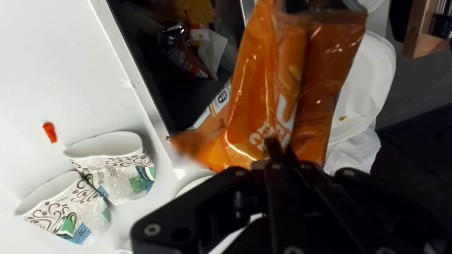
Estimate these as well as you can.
1. Jaw opening for the patterned paper cup at pixel (65, 207)?
(a) 5.3 centimetres
(b) 11.4 centimetres
b
2. Please tell me the depth of the patterned paper cup at pixel (65, 207) as seen from the camera.
(a) 59.0 centimetres
(b) 25.6 centimetres
(c) 38.9 centimetres
(d) 16.9 centimetres
c
3. If you measured straight from the small white plate at pixel (364, 91) to the patterned paper cup at pixel (65, 207) with a ruler, what would you get?
(a) 92.7 centimetres
(b) 16.3 centimetres
(c) 51.9 centimetres
(d) 29.1 centimetres
c
